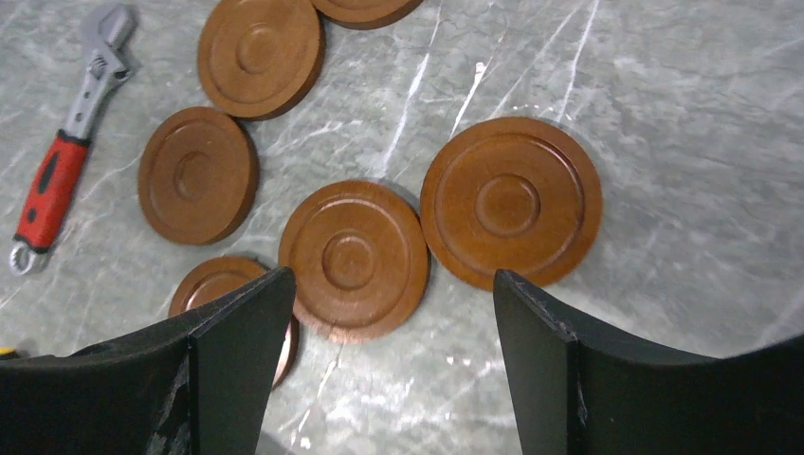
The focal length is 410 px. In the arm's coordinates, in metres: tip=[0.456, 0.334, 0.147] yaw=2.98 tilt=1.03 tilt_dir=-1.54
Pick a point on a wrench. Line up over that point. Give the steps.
Wrench: pixel (107, 26)
Going straight down, the gripper lands at: (455, 278)
Gap right in the image ≈ -0.301 m
Gap up in the image ≈ 0.217 m
Image right, in the arm's axes = (cos(yaw), sin(yaw)) = (cos(2.98), sin(2.98)) = (-0.987, 0.161)
Image up, in the arm's axes = (-sin(yaw), cos(yaw)) = (-0.161, -0.987)
Move = gap right · image right + gap up · image up = -0.301 · (-0.987, 0.161) + 0.217 · (-0.161, -0.987) = (0.262, -0.263) m
Goal = tip + move = (0.456, 0.334) + (0.262, -0.263) = (0.718, 0.071) m
Distance to move = √(0.262² + (-0.263)²) = 0.371 m
Lined up before moving (within 0.02 m)? 0.371 ≥ 0.02, so no
